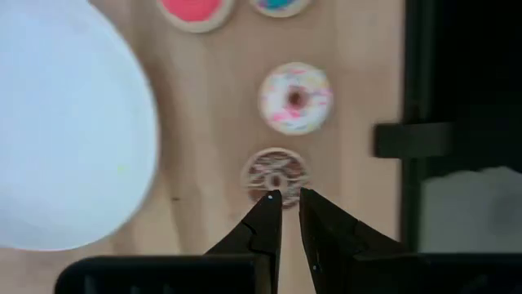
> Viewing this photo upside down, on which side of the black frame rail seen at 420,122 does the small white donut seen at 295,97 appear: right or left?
right
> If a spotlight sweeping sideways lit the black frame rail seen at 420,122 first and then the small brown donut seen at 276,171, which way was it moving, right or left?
left
